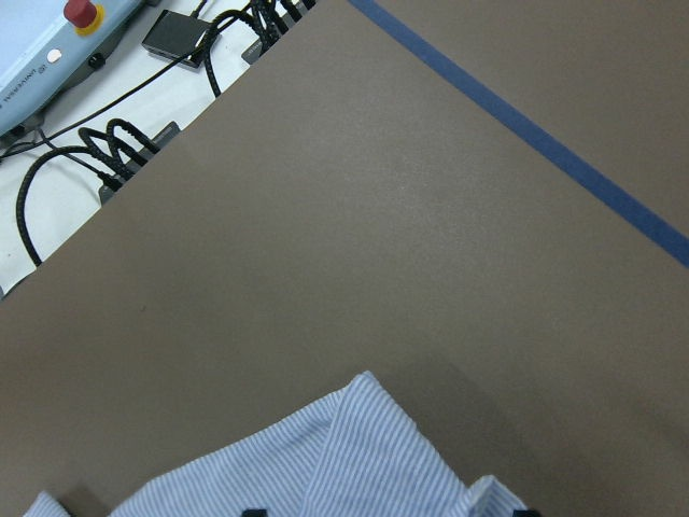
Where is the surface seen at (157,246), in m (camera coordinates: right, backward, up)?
(-0.111, -0.295, 0.006)

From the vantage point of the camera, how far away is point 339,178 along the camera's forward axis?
0.27 meters

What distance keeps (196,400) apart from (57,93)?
15.94 inches

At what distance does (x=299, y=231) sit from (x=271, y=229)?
0.02 metres

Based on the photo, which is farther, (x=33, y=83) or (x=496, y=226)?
(x=33, y=83)

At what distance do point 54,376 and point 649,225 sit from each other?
1.051 ft

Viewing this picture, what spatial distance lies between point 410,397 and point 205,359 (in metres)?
0.11

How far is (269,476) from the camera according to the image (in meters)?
0.23

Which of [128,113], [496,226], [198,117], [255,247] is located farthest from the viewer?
[128,113]

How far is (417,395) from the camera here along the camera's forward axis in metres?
0.22

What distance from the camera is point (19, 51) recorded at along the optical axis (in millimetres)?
462

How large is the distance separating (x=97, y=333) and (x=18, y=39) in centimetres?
34.5

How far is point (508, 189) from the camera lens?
241mm

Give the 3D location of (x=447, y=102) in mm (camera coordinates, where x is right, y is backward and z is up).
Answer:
(54, -266, 82)

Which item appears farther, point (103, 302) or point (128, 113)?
point (128, 113)

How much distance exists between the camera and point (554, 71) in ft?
0.83

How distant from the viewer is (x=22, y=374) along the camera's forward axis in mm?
295

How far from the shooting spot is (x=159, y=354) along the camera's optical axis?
271 millimetres

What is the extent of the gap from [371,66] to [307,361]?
0.17 meters

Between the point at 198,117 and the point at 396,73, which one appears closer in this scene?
the point at 396,73

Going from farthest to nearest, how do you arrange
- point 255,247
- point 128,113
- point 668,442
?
point 128,113 > point 255,247 > point 668,442

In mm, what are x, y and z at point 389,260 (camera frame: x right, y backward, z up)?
(22, -248, -2)

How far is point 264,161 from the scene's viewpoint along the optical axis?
0.29 m
